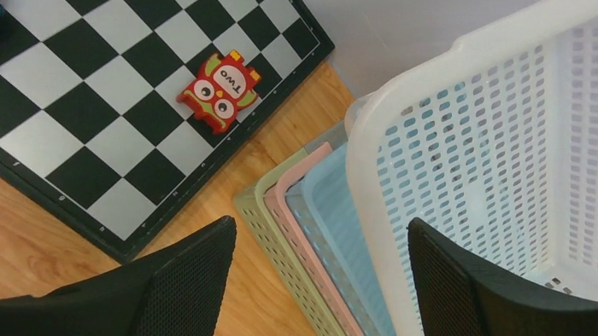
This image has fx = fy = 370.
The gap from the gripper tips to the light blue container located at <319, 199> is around 11 cm.
